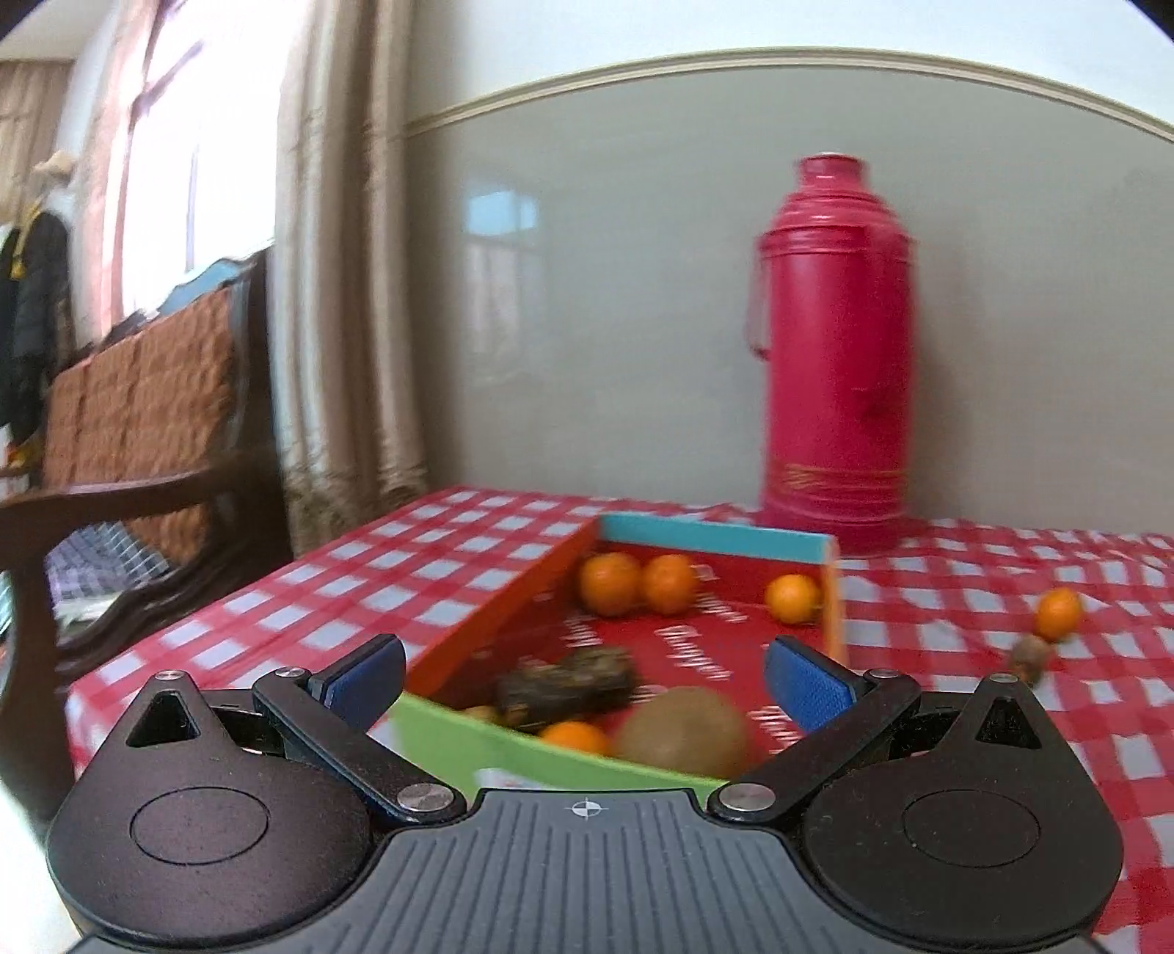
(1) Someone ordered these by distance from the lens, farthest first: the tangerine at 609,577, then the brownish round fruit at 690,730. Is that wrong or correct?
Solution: correct
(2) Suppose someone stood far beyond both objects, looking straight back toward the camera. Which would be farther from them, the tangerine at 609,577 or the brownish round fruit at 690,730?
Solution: the brownish round fruit
